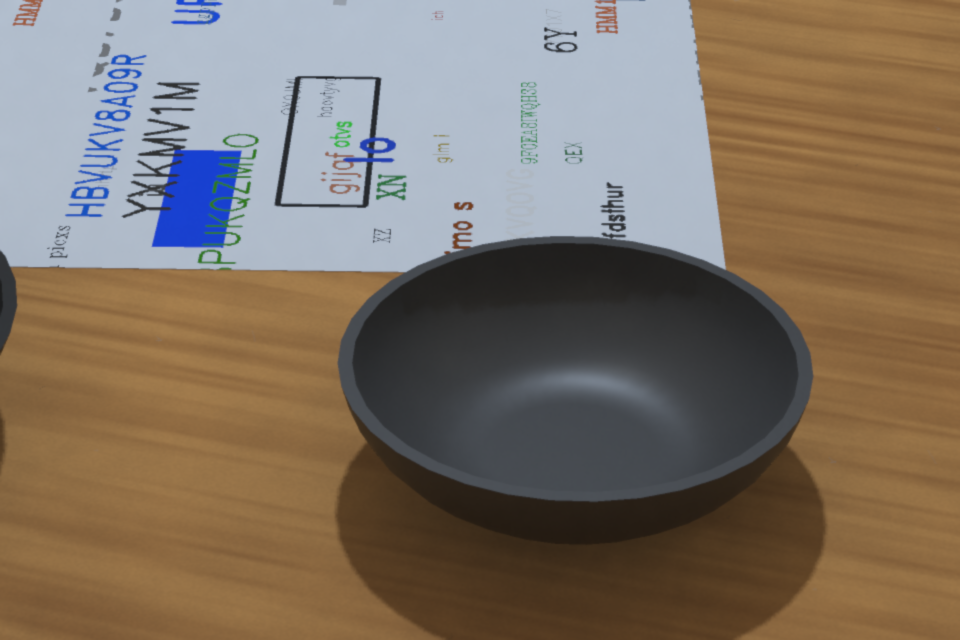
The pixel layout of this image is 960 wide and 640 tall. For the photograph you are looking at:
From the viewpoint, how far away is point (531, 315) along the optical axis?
1.813ft

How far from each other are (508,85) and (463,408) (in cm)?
15.9

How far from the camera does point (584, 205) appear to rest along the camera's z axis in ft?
2.035

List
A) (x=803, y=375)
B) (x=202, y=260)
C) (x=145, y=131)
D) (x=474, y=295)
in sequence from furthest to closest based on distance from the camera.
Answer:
(x=145, y=131)
(x=202, y=260)
(x=474, y=295)
(x=803, y=375)

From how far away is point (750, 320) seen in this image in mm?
534

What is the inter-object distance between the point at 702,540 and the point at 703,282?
64mm

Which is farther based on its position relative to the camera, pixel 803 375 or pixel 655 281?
pixel 655 281

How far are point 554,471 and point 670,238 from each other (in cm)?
10.5

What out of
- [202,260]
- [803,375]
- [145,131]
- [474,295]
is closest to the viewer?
[803,375]

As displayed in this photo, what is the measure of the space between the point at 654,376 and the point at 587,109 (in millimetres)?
136

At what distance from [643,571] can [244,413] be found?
0.328 ft

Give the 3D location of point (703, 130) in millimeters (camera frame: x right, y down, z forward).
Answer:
(59, -50, 653)

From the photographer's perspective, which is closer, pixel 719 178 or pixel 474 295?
pixel 474 295

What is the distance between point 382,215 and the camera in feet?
2.019

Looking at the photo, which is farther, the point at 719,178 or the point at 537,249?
the point at 719,178

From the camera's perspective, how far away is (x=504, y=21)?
706 millimetres

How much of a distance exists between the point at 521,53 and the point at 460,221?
9.3cm

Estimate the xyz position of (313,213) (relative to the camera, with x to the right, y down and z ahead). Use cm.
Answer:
(-4.1, -2.6, 61.6)

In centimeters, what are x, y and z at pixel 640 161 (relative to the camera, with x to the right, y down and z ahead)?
(4.1, -4.1, 63.9)

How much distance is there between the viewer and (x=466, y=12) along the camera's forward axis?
28.00 inches

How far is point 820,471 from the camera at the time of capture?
52.8 cm

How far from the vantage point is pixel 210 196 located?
62.3cm

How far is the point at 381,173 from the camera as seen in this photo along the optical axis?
0.633 metres
